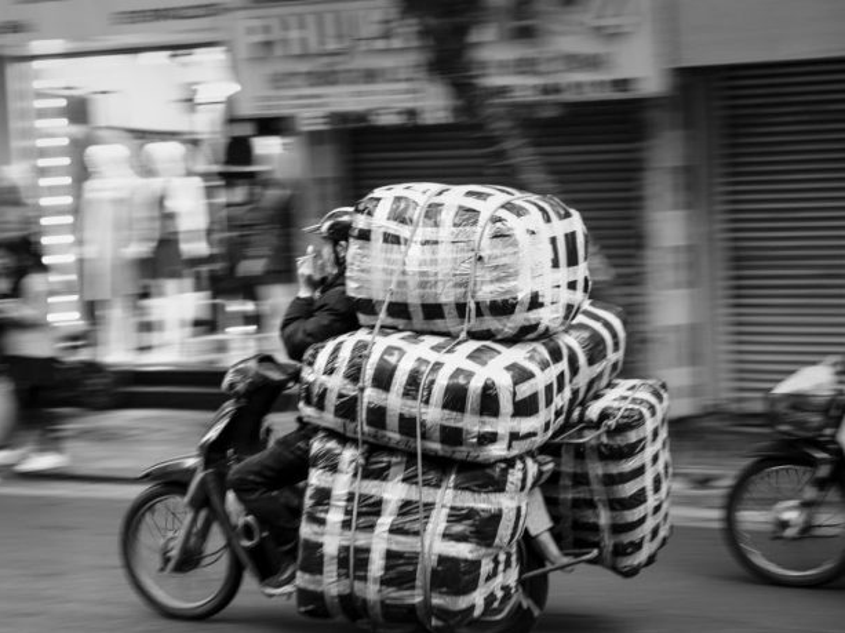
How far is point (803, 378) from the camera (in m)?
6.598
